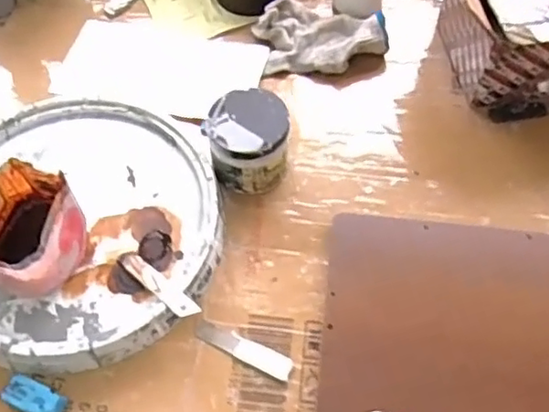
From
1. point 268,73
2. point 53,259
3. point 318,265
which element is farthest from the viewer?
point 268,73

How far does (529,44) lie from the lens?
23.94 inches

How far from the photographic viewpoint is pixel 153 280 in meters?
0.56

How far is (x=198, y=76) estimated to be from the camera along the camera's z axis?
729 mm

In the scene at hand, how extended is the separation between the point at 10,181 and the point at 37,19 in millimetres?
304

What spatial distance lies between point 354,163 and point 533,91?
0.22m

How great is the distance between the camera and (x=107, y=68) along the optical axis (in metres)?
0.73

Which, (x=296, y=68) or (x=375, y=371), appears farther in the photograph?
(x=296, y=68)

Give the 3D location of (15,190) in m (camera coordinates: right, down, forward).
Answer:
(-0.245, -0.015, 0.567)

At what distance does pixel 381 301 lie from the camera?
0.59m

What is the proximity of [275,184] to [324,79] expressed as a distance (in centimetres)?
16.8

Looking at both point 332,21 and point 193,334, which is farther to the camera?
point 332,21

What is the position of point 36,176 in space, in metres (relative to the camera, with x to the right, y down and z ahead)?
(-0.218, -0.027, 0.551)

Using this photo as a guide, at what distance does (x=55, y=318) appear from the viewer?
55.5cm

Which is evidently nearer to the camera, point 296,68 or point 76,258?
point 76,258

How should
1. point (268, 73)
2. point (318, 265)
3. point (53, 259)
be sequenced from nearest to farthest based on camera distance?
point (53, 259) < point (318, 265) < point (268, 73)

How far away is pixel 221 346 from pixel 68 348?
0.447 ft

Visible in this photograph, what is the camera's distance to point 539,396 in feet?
1.80

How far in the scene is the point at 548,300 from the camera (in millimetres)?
580

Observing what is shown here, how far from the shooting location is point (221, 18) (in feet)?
2.52

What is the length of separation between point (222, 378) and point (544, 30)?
44.7 centimetres

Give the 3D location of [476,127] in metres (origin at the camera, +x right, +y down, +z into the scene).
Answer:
(0.221, -0.086, 0.693)

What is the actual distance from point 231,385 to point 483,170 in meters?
0.35
